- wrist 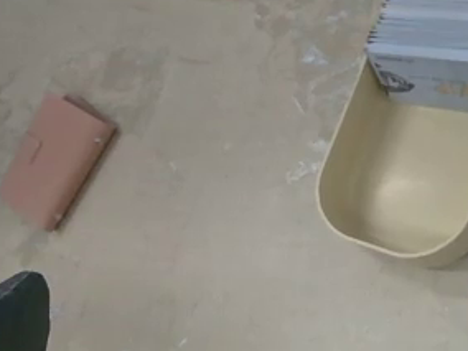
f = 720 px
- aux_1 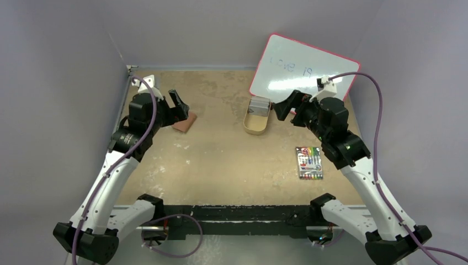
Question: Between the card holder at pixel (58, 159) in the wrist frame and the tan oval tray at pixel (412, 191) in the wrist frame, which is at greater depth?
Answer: card holder

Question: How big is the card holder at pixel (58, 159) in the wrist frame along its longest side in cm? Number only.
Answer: 11.2

